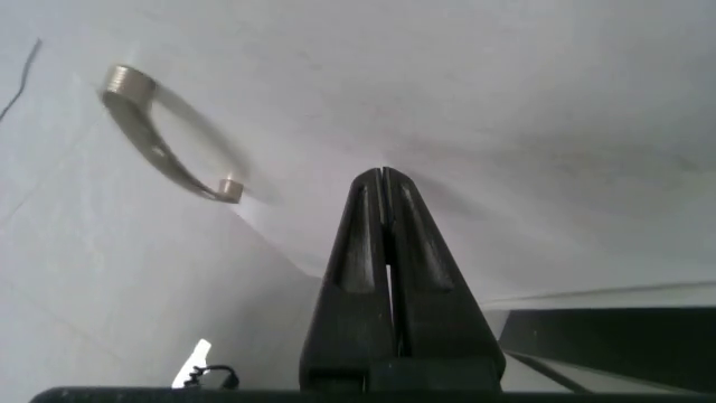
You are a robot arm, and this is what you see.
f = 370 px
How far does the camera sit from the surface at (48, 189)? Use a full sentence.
Measured from the camera, the surface at (48, 189) is 38.9 inches away.

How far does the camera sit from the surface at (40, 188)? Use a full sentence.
Measured from the camera, the surface at (40, 188) is 38.9 inches away.

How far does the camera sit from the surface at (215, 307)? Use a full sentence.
Measured from the camera, the surface at (215, 307) is 35.1 inches away.

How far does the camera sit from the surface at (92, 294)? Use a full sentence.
Measured from the camera, the surface at (92, 294) is 36.0 inches away.

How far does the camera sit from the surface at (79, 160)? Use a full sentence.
Measured from the camera, the surface at (79, 160) is 39.7 inches away.

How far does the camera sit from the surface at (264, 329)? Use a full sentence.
Measured from the camera, the surface at (264, 329) is 34.5 inches away.

